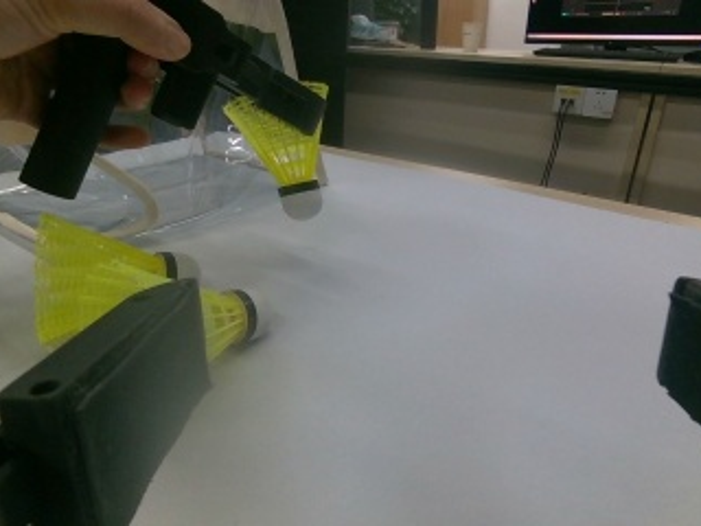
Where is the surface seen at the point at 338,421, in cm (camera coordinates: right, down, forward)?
(-0.4, 6.6, 19.8)

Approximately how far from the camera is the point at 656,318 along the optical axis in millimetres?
257

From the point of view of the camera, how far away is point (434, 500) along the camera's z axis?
0.16 m

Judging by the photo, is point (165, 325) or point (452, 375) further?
point (452, 375)

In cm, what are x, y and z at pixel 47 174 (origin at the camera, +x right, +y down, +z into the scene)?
(-13.9, -4.1, 23.0)

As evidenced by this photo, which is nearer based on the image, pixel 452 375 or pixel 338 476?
pixel 338 476

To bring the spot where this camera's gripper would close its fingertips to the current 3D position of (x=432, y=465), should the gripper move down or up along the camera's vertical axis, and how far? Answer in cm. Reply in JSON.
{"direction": "down", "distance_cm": 7.0}

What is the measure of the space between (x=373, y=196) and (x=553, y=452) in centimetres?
31.0

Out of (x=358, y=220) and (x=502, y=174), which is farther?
(x=502, y=174)

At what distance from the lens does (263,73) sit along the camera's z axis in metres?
0.24

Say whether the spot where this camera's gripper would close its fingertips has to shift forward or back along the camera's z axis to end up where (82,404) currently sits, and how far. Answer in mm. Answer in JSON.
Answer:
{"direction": "back", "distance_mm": 55}

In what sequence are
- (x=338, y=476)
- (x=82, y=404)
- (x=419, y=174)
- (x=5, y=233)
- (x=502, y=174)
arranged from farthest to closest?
(x=502, y=174), (x=419, y=174), (x=5, y=233), (x=338, y=476), (x=82, y=404)

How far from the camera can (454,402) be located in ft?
0.67

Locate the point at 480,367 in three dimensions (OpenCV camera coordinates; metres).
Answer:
(0.063, 0.050, 0.226)

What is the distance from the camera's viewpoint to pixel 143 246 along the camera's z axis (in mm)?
360

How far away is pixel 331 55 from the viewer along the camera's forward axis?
124.2cm

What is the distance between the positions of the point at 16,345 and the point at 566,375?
0.27 metres

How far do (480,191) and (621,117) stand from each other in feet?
3.72

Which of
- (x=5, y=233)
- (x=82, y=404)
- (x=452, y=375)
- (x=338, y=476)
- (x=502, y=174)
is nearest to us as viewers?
(x=82, y=404)

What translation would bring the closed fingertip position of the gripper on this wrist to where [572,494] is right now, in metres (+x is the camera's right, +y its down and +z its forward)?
(0.060, 0.075, 0.050)

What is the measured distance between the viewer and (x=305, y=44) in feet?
3.90

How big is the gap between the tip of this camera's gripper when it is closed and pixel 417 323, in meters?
0.15

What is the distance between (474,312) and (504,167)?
4.632 feet

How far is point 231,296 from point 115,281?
0.06 m

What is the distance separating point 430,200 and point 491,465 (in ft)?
0.97

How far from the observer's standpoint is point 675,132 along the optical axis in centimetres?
124.8

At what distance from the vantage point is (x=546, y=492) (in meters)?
0.16
